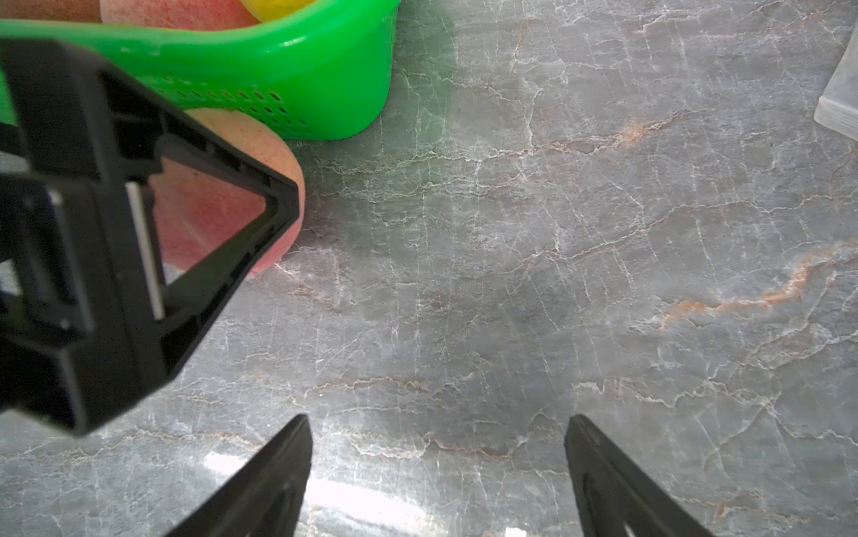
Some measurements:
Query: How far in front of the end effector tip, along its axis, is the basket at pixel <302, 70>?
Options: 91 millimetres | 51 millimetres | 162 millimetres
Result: 51 millimetres
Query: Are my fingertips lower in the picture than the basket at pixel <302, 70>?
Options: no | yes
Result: yes
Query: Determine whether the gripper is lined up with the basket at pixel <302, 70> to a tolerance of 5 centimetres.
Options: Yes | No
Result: No
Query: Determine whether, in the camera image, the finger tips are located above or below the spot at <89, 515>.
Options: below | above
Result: above
